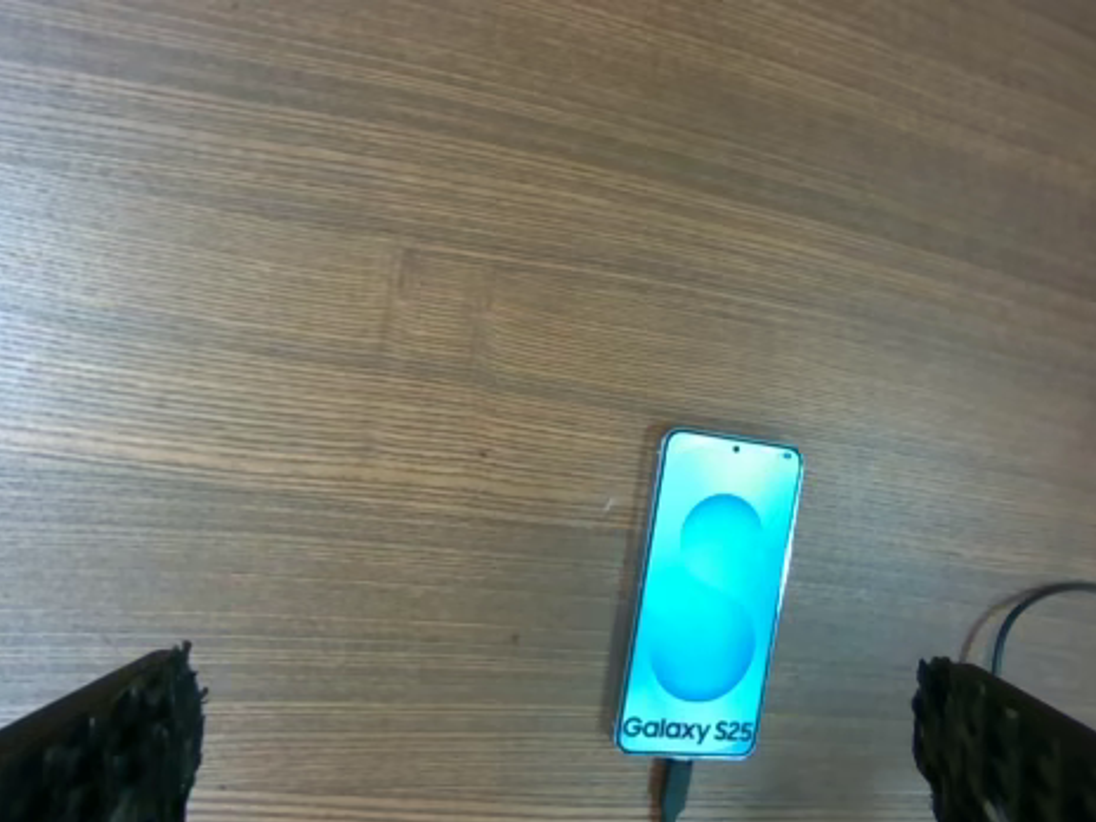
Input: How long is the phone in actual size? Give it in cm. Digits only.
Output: 14.6
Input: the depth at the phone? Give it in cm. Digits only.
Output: 34.2
